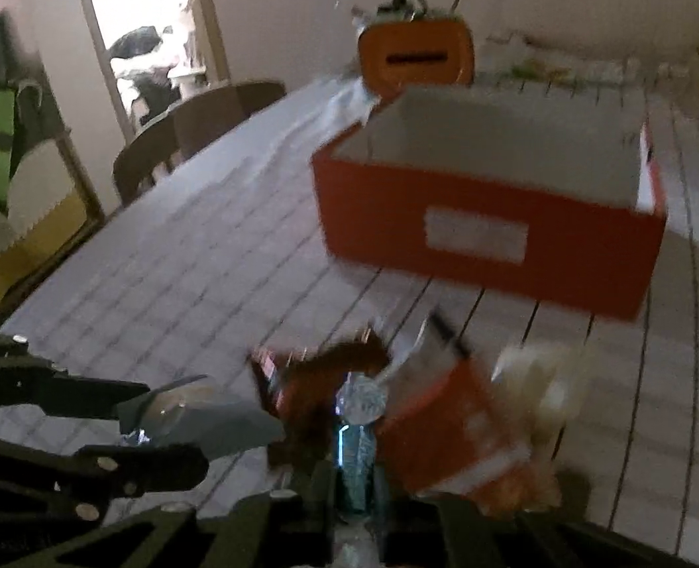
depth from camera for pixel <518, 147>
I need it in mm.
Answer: 510 millimeters.
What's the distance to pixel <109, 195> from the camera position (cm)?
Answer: 216.1 centimeters.
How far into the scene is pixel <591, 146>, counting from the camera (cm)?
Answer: 46.6 centimeters.
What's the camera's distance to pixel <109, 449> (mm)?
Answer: 140 millimeters.
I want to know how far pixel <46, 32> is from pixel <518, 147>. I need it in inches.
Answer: 83.9 inches.
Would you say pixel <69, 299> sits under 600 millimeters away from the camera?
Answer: Yes.
